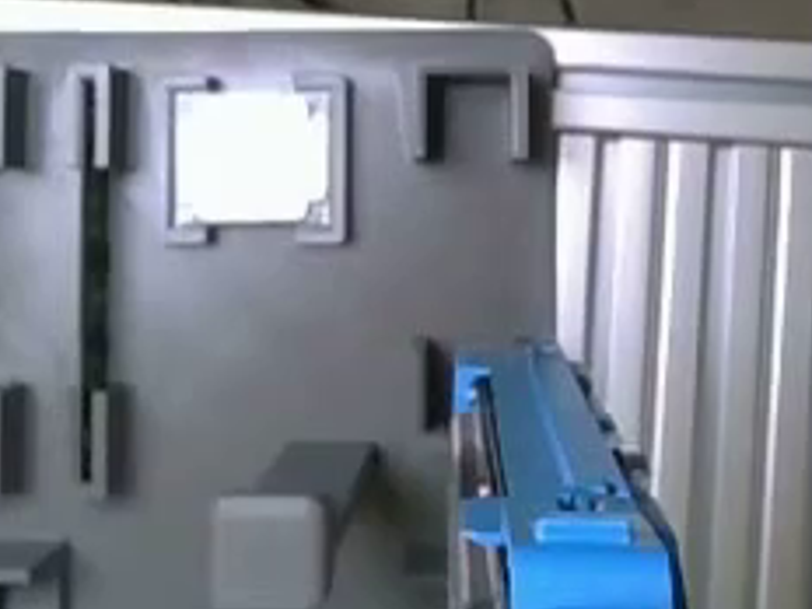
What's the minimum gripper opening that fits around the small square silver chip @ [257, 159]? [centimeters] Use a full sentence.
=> The real width of the small square silver chip @ [257, 159] is roughly 5.4 cm.
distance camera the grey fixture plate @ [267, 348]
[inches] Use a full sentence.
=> The camera is separated from the grey fixture plate @ [267, 348] by 18.9 in.
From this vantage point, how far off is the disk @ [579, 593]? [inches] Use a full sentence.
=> From the viewpoint of this photo, the disk @ [579, 593] is 4.8 in away.
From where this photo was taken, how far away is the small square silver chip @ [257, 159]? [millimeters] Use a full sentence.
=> The distance from the camera to the small square silver chip @ [257, 159] is 468 mm.
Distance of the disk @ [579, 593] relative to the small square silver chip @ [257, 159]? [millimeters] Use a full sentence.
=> Measured in 3D, the distance from the small square silver chip @ [257, 159] to the disk @ [579, 593] is 359 mm.
